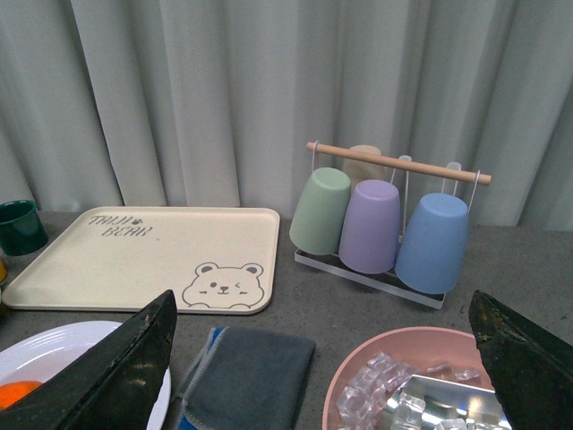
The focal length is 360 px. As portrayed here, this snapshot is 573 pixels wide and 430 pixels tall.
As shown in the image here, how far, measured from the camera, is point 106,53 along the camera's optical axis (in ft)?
1.733

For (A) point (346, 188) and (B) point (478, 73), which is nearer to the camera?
(A) point (346, 188)

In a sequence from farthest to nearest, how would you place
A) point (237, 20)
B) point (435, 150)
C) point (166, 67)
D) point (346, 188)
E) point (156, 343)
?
point (435, 150) > point (166, 67) > point (237, 20) > point (346, 188) > point (156, 343)

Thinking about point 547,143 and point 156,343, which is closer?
point 156,343

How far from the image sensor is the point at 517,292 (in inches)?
20.26

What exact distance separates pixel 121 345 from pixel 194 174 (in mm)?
604

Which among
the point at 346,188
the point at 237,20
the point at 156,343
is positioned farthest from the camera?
the point at 237,20

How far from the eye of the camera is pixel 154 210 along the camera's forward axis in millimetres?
706

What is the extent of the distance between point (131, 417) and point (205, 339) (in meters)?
0.384

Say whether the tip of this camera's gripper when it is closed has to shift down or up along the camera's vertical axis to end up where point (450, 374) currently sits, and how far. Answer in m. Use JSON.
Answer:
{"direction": "down", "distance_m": 0.119}

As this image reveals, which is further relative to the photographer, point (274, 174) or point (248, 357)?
point (274, 174)

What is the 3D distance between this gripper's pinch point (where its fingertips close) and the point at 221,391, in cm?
31.5

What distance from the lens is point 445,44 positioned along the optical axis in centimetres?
55.5

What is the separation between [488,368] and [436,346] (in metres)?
0.265

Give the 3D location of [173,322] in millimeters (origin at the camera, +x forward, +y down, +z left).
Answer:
(99, 29, 32)

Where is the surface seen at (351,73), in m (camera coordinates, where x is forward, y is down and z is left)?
(0.581, -0.239, -0.105)

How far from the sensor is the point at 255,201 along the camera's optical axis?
0.705 meters

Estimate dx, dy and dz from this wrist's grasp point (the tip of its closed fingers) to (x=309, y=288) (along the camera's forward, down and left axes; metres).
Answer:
(0.421, 0.079, -0.025)

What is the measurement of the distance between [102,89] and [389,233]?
0.485m

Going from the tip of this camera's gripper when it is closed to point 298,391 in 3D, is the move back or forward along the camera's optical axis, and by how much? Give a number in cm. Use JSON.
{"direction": "forward", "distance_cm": 26.8}

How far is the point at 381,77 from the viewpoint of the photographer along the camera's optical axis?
55.7cm

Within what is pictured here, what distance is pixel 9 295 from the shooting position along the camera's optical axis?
1.684 ft

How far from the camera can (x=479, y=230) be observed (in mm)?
660

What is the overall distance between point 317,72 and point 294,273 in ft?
1.038

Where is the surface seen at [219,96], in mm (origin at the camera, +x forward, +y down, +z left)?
(576, -199, 109)

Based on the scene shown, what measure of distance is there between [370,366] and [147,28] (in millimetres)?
566

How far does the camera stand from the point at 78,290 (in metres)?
0.522
